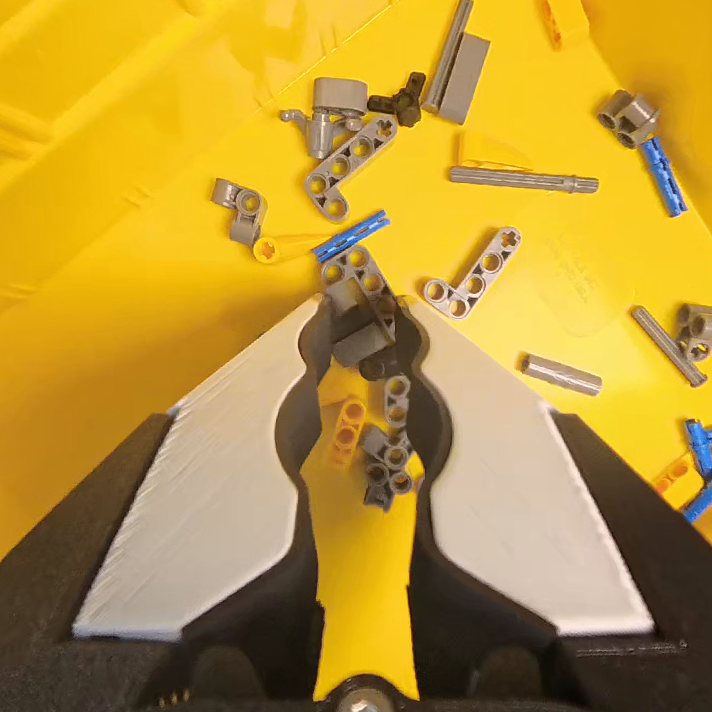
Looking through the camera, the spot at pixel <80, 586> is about 68 mm away.
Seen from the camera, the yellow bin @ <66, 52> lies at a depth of 101 mm.
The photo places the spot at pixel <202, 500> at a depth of 79 mm.
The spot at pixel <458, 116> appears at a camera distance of 156 mm.
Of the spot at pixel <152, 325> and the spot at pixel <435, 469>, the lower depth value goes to the spot at pixel <435, 469>.
